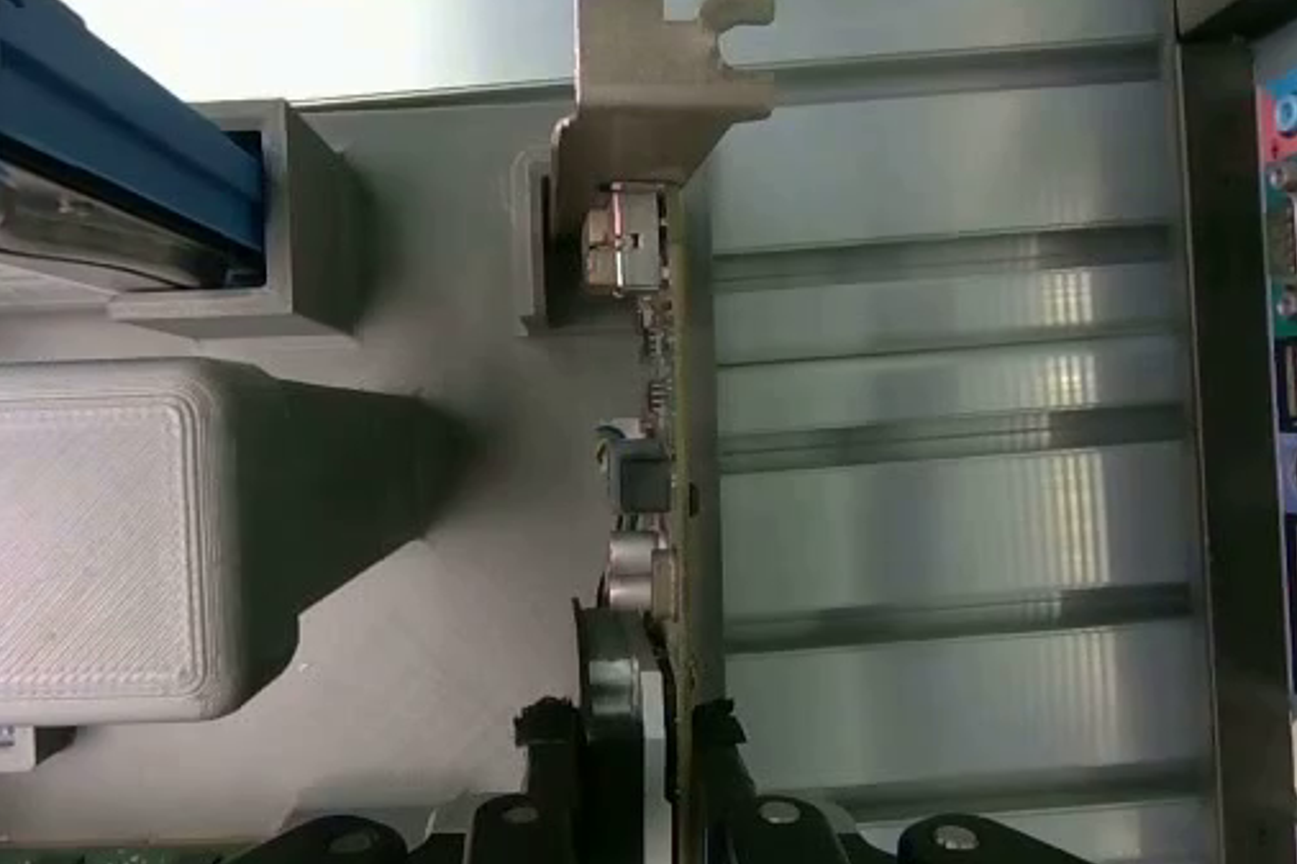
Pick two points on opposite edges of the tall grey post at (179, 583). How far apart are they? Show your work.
True size ~ 2.8 cm
Opposite edges: (174, 359), (183, 720)
Apparent size = sqrt((183 - 174)**2 + (720 - 359)**2) = 361 px
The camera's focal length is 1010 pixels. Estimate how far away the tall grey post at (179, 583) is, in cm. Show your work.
Depth = focal length * true size / apparent size = 1010 * 2.8 / 361 = 7.8 cm
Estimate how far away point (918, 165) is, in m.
0.219
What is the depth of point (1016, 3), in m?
0.217
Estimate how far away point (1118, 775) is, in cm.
22.1
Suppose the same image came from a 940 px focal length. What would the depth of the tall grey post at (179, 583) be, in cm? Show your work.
Depth = focal length * true size / apparent size = 940 * 2.8 / 361 = 7.3 cm
